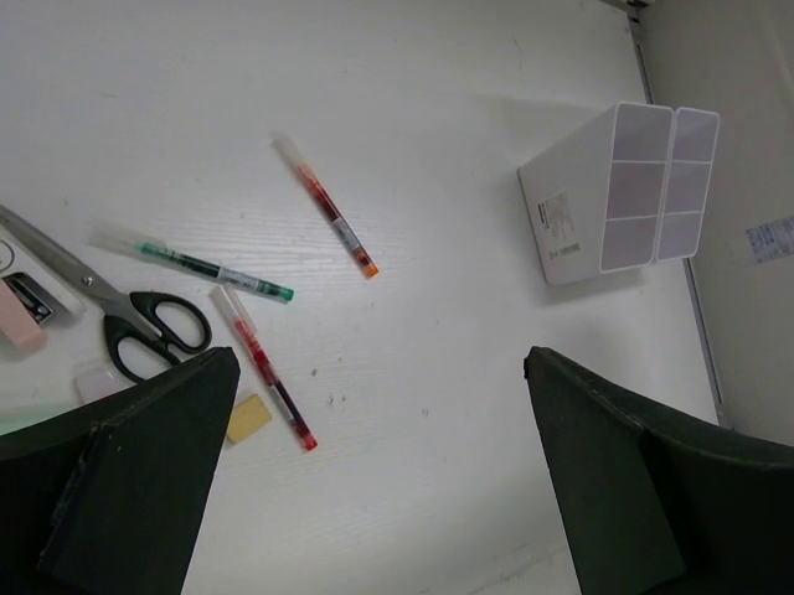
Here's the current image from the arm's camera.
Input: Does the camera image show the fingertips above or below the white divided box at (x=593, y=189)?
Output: Below.
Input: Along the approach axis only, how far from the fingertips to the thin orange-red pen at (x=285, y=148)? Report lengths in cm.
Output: 28.0 centimetres.
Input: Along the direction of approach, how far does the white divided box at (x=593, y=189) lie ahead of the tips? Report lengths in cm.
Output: 29.9 centimetres.
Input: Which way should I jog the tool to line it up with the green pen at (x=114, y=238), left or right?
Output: Left.
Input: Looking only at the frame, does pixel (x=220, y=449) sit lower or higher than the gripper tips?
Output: Lower.
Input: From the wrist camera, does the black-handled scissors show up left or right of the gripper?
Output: Left.
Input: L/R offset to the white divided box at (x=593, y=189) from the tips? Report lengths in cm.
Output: 19.3 centimetres right.
